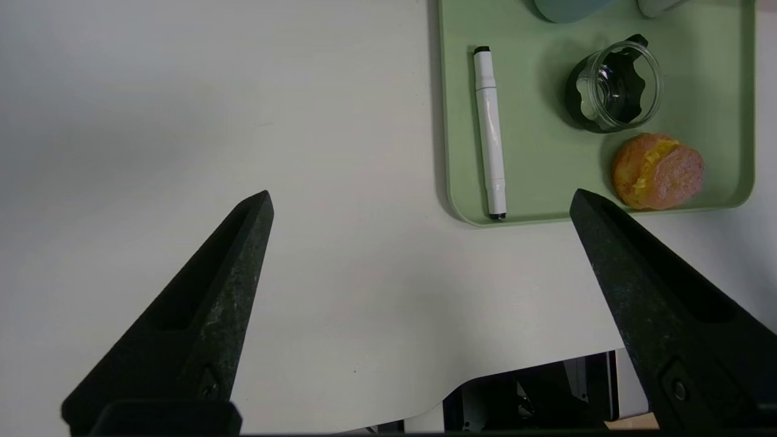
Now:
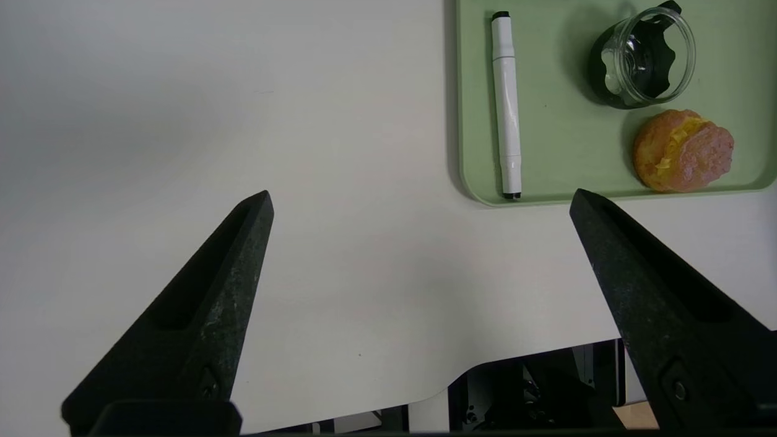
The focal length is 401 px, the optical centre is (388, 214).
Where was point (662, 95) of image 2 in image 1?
[635, 120]
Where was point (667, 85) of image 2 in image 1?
[639, 110]
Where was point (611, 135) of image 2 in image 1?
[590, 158]
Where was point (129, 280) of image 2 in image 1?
[134, 301]
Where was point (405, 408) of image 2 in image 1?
[401, 423]
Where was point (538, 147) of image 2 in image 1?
[521, 170]
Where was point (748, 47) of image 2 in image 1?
[715, 74]
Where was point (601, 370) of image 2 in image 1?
[594, 385]
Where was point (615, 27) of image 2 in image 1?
[588, 58]
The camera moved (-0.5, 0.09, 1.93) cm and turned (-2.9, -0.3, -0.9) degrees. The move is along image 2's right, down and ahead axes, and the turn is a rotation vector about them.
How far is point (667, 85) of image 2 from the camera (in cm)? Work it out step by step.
Same point in image 1: (639, 110)
Lens distortion: small
Without the rotation = (639, 110) rotated by (2.9, 0.3, 0.9) degrees = (647, 92)
Parallax in x = 647 − 667 = -20 px
Pixels from centre = 647 − 388 = 259 px
Depth = (focal length × move right − pixels from centre × move ahead) ÷ parallax = (401 × (-0.5) − 259 × 1.93) ÷ (-20) = (-200.5 − 499.87) ÷ (-20) = -700.37 ÷ (-20) = 35.0 cm
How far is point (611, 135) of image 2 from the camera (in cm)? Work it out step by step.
Same point in image 1: (590, 158)
Lens distortion: small
Without the rotation = (590, 158) rotated by (2.9, 0.3, 0.9) degrees = (595, 140)
Parallax in x = 595 − 611 = -16 px
Pixels from centre = 595 − 388 = 207 px
Depth = (focal length × move right − pixels from centre × move ahead) ÷ parallax = (401 × (-0.5) − 207 × 1.93) ÷ (-16) = (-200.5 − 399.51) ÷ (-16) = -600.01 ÷ (-16) = 37.5 cm
